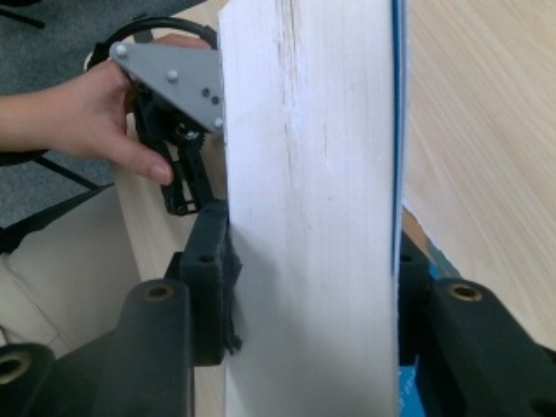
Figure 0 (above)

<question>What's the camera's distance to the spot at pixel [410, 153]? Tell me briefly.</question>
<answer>It's about 328 millimetres away.</answer>
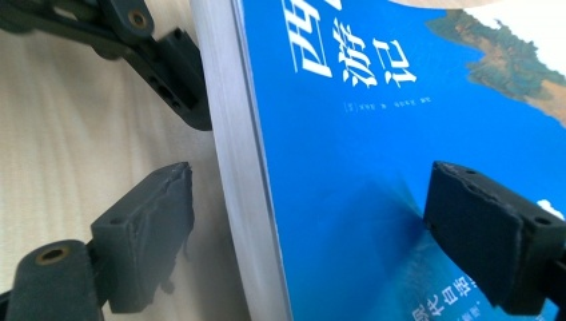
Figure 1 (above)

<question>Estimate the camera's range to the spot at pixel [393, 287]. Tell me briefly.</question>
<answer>About 76 millimetres from the camera.</answer>
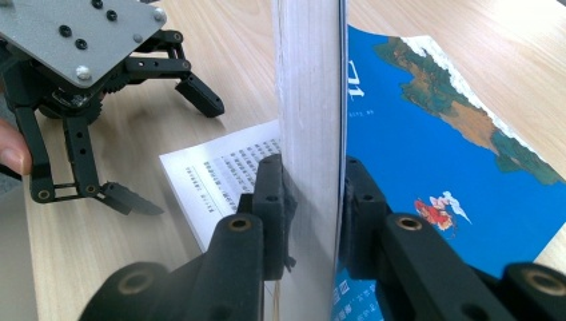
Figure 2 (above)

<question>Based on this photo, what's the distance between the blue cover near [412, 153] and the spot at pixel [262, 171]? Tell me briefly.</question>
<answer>Close to 195 millimetres.</answer>
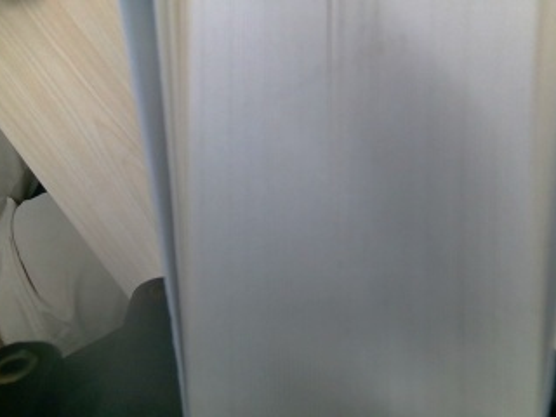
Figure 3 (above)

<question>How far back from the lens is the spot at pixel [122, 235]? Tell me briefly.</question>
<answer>The depth is 318 millimetres.</answer>
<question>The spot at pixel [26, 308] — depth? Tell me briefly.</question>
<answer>It's about 379 millimetres away.</answer>
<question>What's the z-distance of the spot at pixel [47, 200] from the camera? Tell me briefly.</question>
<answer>Estimated at 433 millimetres.</answer>
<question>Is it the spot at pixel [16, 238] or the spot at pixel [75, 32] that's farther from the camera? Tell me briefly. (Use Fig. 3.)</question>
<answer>The spot at pixel [16, 238].</answer>
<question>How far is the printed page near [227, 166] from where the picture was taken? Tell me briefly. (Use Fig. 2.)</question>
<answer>About 237 millimetres.</answer>
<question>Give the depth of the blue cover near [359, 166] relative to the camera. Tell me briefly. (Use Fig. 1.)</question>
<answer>I'd say 90 millimetres.</answer>
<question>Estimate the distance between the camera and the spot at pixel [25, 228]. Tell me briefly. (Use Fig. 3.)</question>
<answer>About 404 millimetres.</answer>
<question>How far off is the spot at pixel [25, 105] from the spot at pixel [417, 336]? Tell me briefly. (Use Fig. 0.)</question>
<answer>Estimated: 298 millimetres.</answer>
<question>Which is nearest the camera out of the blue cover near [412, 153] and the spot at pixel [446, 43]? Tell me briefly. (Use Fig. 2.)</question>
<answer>It looks like the blue cover near [412, 153] is nearer.</answer>
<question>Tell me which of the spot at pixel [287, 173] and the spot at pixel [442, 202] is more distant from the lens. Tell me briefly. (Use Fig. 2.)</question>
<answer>Probably the spot at pixel [442, 202].</answer>
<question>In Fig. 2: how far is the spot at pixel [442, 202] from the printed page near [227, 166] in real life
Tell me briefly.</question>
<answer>173 millimetres or so.</answer>
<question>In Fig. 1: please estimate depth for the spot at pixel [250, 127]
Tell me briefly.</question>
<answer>The depth is 66 millimetres.</answer>
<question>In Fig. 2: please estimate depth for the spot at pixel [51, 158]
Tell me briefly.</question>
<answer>234 millimetres, roughly.</answer>
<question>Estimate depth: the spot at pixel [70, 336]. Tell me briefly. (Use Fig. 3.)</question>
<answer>The spot at pixel [70, 336] sits about 400 millimetres away.</answer>
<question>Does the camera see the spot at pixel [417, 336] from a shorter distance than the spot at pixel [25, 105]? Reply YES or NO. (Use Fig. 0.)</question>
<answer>YES</answer>
